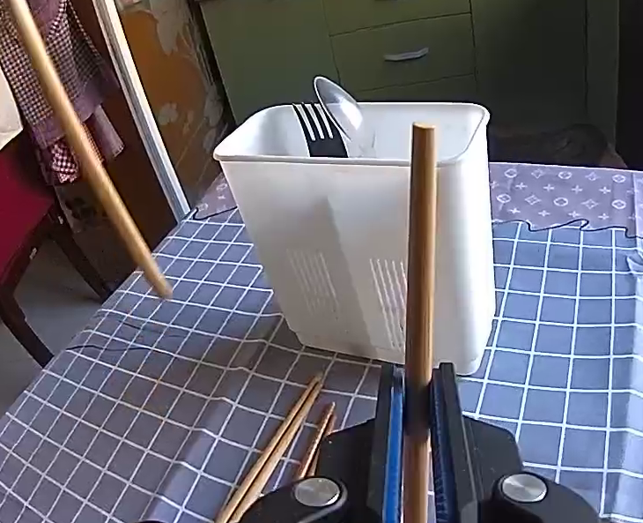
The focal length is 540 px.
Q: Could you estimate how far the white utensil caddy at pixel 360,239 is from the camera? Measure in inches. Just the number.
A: 11.1
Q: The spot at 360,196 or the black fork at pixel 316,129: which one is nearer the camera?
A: spot at 360,196
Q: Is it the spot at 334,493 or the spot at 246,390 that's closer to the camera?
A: spot at 334,493
